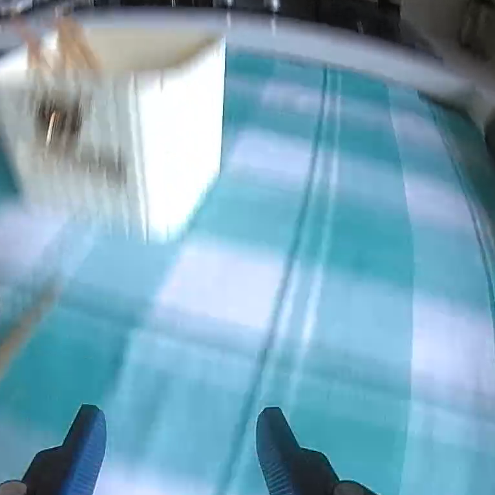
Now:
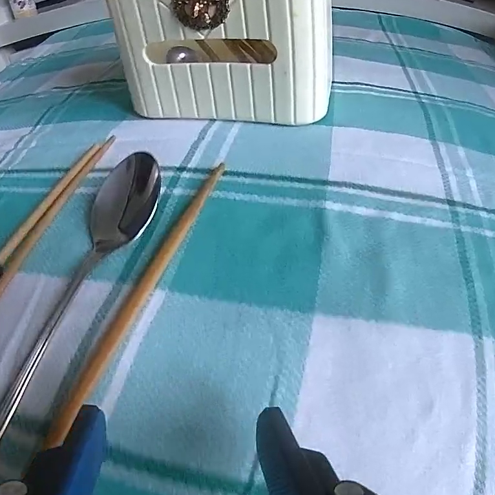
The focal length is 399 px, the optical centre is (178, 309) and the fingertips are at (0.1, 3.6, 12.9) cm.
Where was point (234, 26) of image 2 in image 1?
[87, 148]
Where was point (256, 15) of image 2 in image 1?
[105, 142]
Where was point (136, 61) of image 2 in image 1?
[16, 152]
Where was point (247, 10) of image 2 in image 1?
[98, 135]
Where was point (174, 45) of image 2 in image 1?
[43, 148]
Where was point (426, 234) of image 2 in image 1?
[218, 374]
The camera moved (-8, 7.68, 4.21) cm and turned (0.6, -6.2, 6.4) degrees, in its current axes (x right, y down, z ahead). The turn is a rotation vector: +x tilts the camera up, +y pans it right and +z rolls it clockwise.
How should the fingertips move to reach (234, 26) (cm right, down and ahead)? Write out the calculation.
Same point in image 1: (87, 148)
Lens distortion: too large to triangulate
Depth: about 21.1 cm
Right of the camera: about 3.6 cm
Down from the camera: about -18.5 cm
Offset = (right, down, depth) - fingertips = (3.6, -18.5, 21.1) - (0.1, 3.6, 12.9) = (3.5, -22.1, 8.2) cm
Between the fingers? no
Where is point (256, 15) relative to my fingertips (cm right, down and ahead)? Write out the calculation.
Same point in image 1: (105, 142)
Lens distortion: too large to triangulate
Depth: about 19.9 cm
Right of the camera: about 4.9 cm
Down from the camera: about -18.7 cm
Offset = (right, down, depth) - fingertips = (4.9, -18.7, 19.9) - (0.1, 3.6, 12.9) = (4.8, -22.3, 7.0) cm
Between the fingers? no
